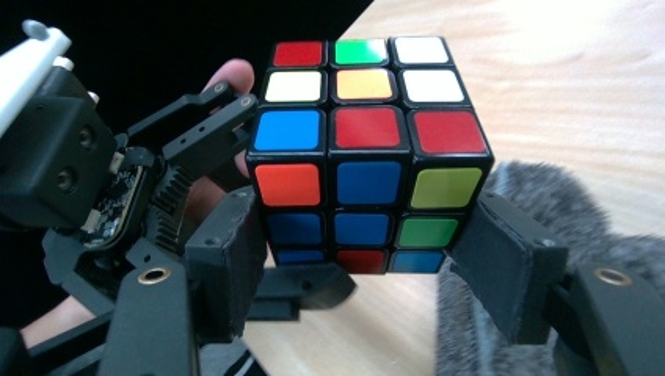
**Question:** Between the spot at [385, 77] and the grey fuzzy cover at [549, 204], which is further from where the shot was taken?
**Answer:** the grey fuzzy cover at [549, 204]

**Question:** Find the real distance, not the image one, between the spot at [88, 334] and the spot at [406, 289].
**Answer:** approximately 0.203 m

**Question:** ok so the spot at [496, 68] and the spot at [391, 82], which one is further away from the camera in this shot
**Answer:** the spot at [496, 68]

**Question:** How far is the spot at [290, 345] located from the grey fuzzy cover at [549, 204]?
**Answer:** approximately 0.200 m

